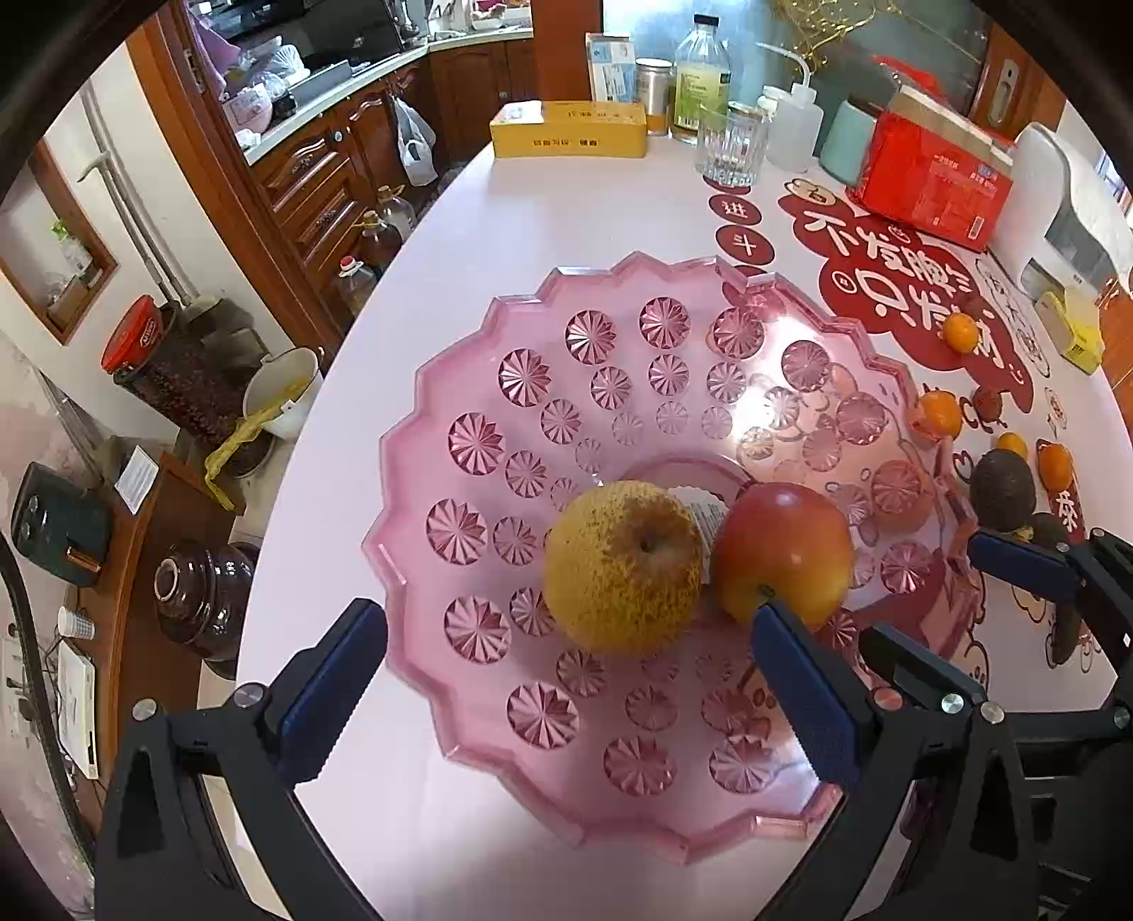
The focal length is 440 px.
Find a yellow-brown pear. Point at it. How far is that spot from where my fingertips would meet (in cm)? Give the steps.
Where the fingertips would meet: pixel (563, 594), depth ≈ 13.1 cm
Yellow-brown pear: pixel (624, 567), depth ≈ 15.0 cm
Ahead = object depth − fingertip depth = 15.0 − 13.1 = 1.9 cm
Right of the fingertips ≈ 2.1 cm
Down from the fingertips ≈ -0.4 cm
Distance = √(ahead² + right² + down²) = √(1.9² + 2.1² + (-0.4)²) = 2.9 cm
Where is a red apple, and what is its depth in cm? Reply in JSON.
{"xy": [783, 553], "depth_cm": 15.8}
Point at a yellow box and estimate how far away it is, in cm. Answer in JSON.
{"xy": [571, 128], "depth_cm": 38.3}
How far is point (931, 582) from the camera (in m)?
0.149
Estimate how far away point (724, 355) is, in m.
0.232
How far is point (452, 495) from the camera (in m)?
0.189
